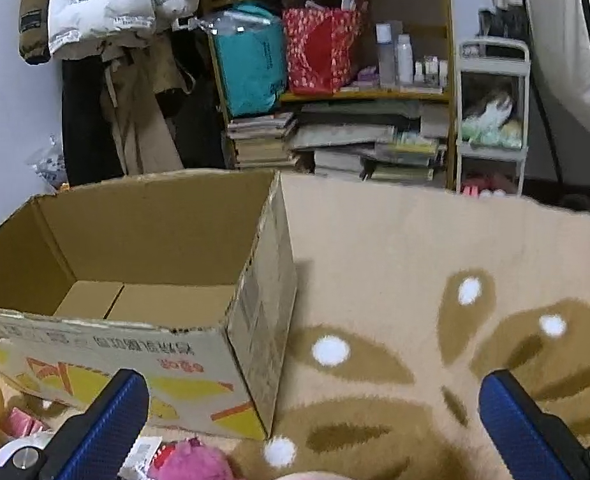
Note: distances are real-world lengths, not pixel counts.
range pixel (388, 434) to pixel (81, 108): 1196 millimeters.
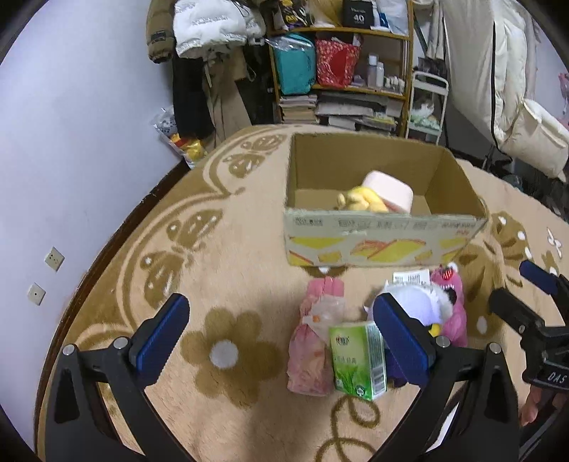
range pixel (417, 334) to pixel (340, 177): 297 millimeters.
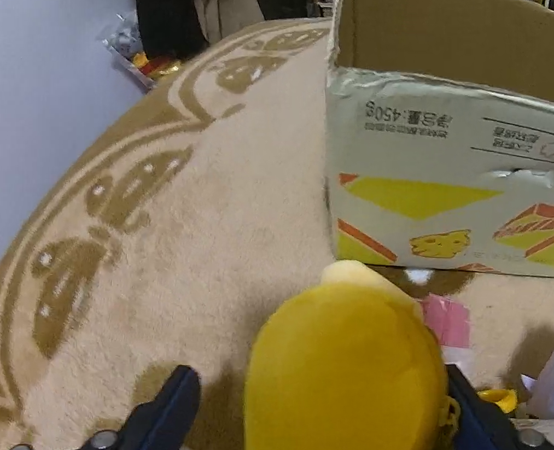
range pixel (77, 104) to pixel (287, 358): 1160 millimeters.
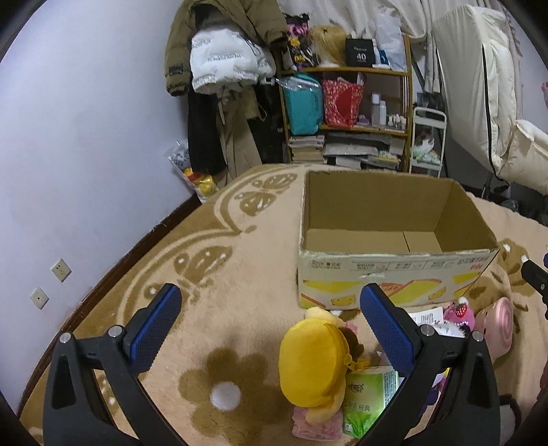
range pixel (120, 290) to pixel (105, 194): 784 millimeters.
